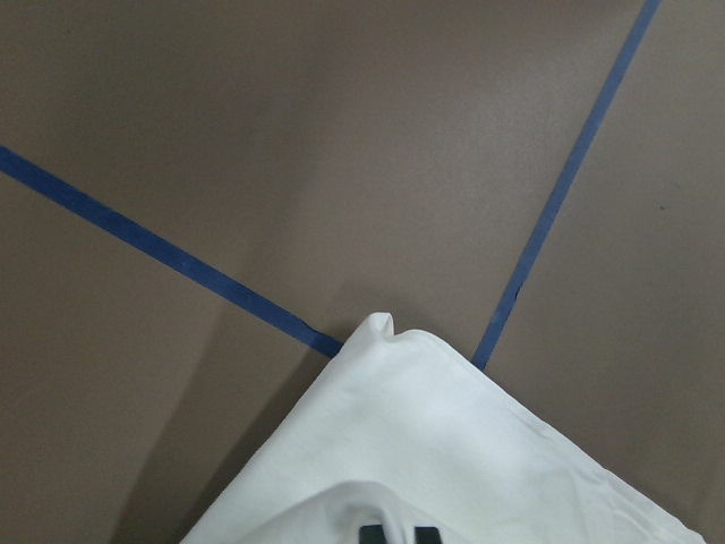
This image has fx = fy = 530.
**How far is the surface at (314, 353) from the surface at (407, 296) in centimetres?**
6.0 centimeters.

**Next, the distance between the surface at (290, 430) and the surface at (282, 178). I need it in centimetres.**
12.5 centimeters.

**depth from camera for the surface at (594, 243)
I need it in centimetres.**
32.8 centimeters.

**depth of the surface at (293, 95)
I need it in centimetres.**
27.0 centimeters.

